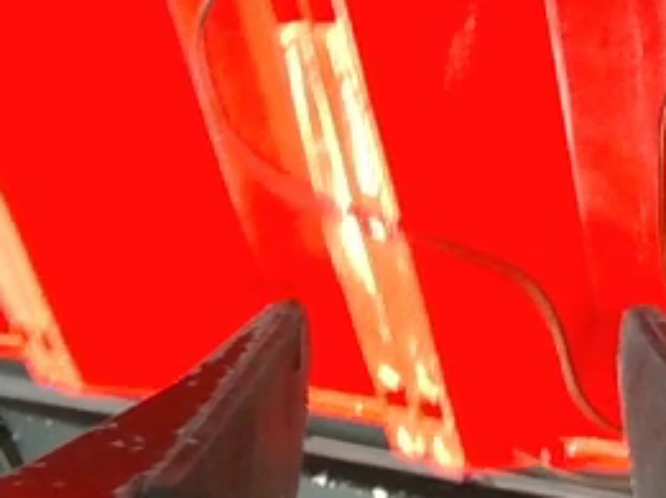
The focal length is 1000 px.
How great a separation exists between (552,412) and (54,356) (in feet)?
0.452

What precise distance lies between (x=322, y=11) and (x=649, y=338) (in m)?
0.085

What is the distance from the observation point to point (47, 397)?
0.489 meters

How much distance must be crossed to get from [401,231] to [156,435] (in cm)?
10.2

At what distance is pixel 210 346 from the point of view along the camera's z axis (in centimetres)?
33.1

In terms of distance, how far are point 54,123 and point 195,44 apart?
4.7 centimetres

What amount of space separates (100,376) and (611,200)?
0.152m

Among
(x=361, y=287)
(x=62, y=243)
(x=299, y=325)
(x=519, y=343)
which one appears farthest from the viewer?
(x=62, y=243)

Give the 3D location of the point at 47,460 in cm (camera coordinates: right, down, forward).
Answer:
(-2.5, 1.9, 9.4)

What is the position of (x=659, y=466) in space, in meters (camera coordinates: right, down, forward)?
(0.038, 0.025, 0.114)

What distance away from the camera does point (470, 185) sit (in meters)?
0.213

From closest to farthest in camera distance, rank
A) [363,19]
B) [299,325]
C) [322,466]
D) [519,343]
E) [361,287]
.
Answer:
[299,325]
[363,19]
[361,287]
[519,343]
[322,466]

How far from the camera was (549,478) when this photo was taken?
12.99 inches

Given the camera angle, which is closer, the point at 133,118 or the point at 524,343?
the point at 524,343

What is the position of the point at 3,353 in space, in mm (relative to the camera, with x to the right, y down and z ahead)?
(-116, 37, 379)

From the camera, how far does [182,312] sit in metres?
0.322

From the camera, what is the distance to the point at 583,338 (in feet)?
0.870

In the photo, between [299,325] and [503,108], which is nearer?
[299,325]

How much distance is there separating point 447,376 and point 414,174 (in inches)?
1.75

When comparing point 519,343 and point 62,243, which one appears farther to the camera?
point 62,243

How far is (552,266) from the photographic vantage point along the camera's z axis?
25.3cm

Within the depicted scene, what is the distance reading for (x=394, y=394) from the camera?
21.6 centimetres

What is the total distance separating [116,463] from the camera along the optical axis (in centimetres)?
9.0
